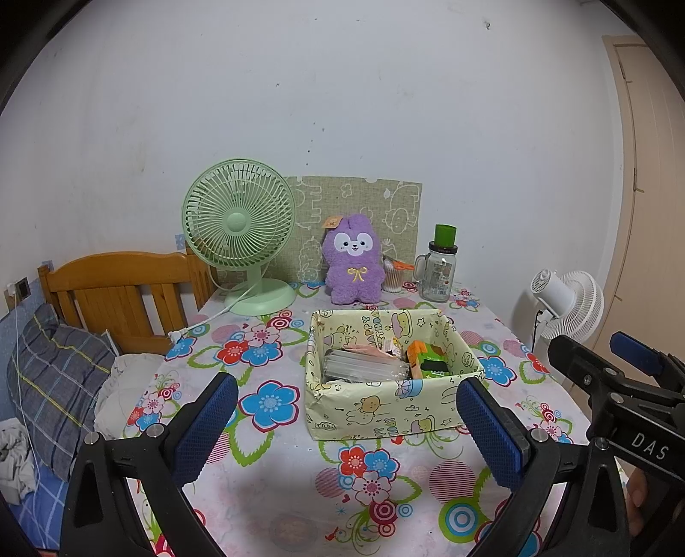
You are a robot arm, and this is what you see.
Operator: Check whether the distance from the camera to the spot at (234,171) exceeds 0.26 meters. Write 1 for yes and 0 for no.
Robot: 1
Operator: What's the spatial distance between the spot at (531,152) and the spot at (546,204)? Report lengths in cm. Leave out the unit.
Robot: 19.0
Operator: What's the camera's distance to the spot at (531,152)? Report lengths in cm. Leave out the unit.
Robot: 58.9
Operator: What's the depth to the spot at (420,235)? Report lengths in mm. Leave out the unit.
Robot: 691
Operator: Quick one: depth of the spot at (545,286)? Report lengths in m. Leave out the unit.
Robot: 0.622
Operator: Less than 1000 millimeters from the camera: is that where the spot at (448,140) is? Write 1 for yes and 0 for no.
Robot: 1
